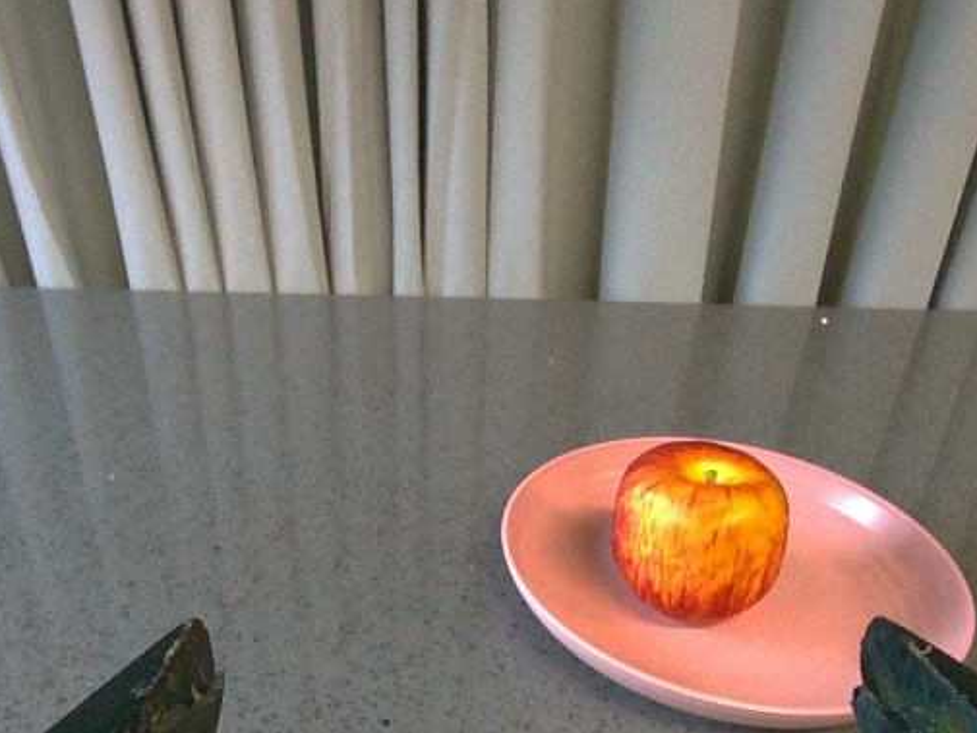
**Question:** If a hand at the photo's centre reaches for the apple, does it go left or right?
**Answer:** Right

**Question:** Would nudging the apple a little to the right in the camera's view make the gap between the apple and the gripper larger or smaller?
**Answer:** Larger

